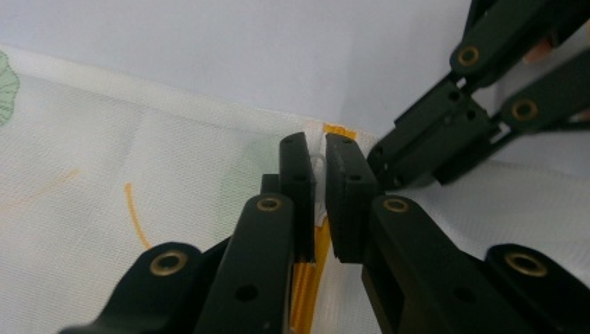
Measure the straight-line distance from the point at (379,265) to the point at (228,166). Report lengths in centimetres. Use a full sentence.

The real-world distance between the point at (379,265) and the point at (228,166) is approximately 6.7 cm.

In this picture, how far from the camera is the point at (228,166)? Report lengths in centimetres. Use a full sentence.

Measured from the camera, the point at (228,166) is 11.4 cm away.

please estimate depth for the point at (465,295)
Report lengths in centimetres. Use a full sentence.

In this image, the depth of the point at (465,295) is roughly 4.7 cm.

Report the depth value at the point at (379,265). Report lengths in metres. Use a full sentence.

Seen from the camera, the point at (379,265) lies at a depth of 0.070 m.

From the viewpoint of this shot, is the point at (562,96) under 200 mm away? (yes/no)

Yes.

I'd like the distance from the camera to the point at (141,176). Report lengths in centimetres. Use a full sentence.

The point at (141,176) has a depth from the camera of 11.2 cm.

